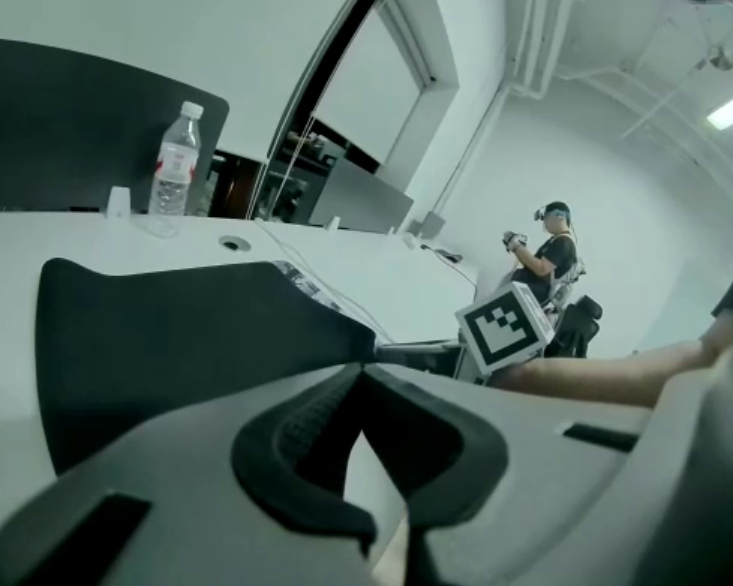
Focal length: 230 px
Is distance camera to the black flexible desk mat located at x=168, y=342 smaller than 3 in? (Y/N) N
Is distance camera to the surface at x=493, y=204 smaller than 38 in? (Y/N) N
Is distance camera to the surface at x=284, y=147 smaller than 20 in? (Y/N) N
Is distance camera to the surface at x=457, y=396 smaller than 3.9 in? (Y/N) Y
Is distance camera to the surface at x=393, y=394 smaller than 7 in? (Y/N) Y
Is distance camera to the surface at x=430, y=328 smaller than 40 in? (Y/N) Y
